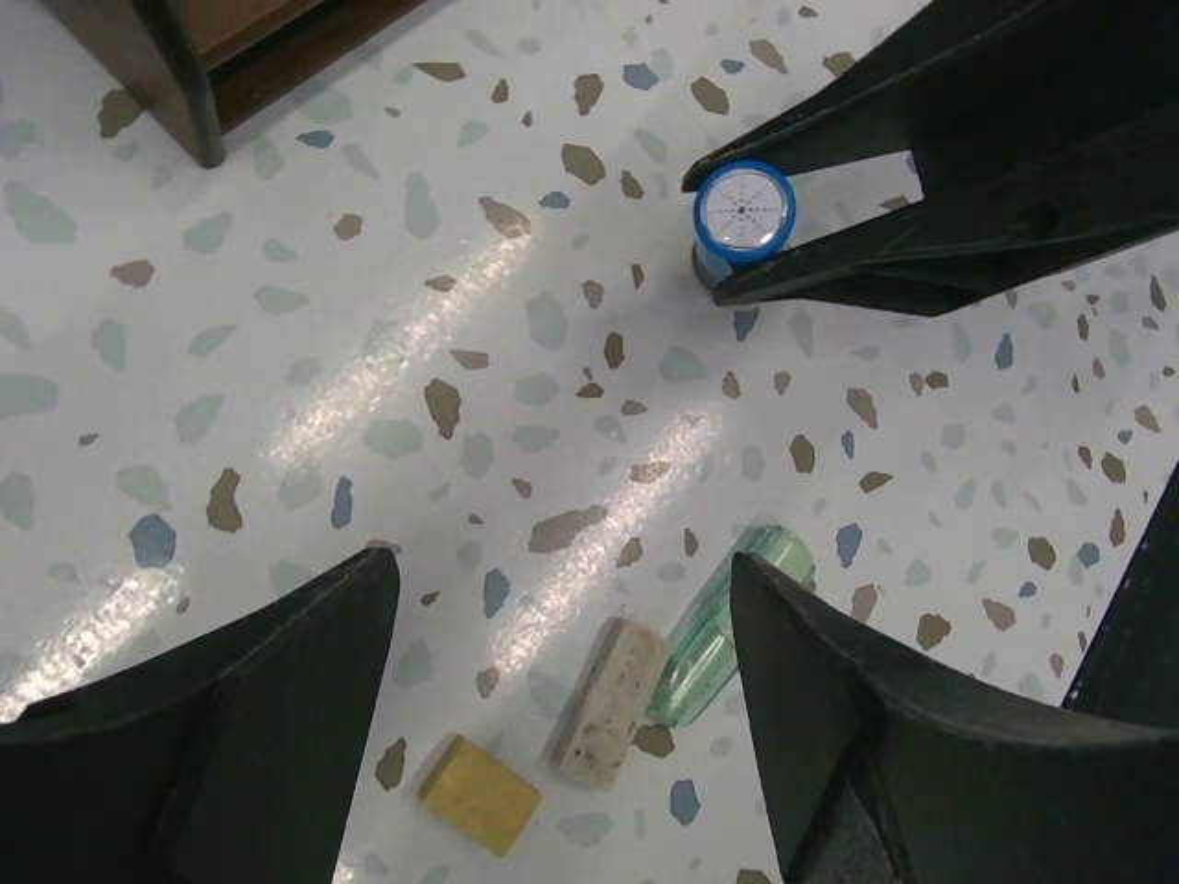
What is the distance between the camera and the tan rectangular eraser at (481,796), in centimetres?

approx. 22.2cm

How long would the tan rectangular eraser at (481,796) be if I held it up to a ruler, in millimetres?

approx. 34mm

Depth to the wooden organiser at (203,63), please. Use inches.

approx. 7.4in

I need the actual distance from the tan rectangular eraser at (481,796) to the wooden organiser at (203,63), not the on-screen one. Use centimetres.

approx. 22.3cm

